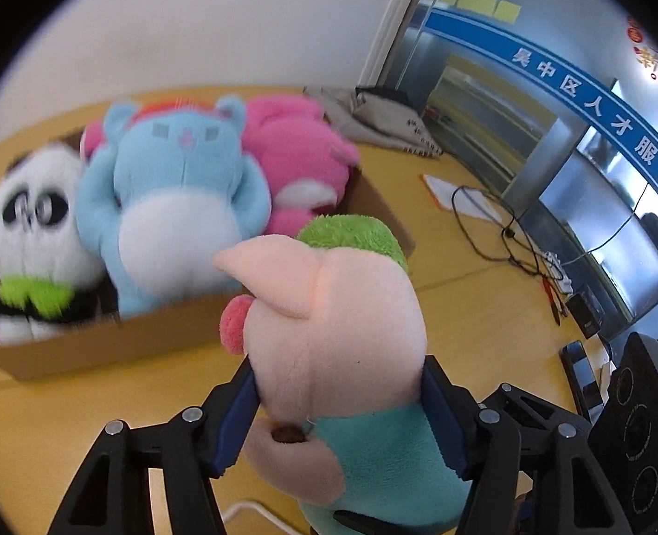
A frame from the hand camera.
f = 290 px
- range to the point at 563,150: 455 millimeters
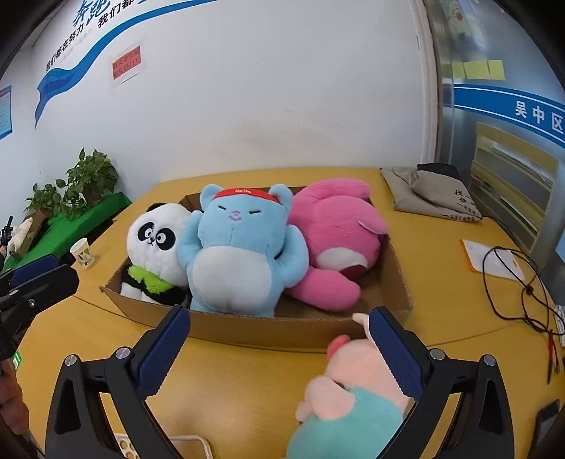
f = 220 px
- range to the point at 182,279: 293 millimeters
